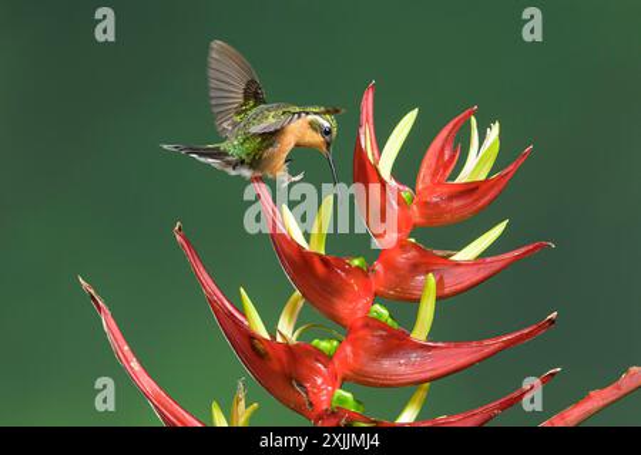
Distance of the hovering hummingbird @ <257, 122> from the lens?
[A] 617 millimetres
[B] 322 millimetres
A
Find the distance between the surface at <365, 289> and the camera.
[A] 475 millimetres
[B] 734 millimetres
A
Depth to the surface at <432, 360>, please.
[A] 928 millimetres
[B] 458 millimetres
B
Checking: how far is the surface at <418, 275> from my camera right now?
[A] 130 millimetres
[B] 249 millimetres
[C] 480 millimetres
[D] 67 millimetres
C
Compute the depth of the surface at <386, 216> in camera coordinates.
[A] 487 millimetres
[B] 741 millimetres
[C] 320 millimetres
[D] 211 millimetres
A
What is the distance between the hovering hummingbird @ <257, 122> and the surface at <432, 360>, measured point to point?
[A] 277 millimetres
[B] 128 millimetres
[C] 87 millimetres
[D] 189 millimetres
D
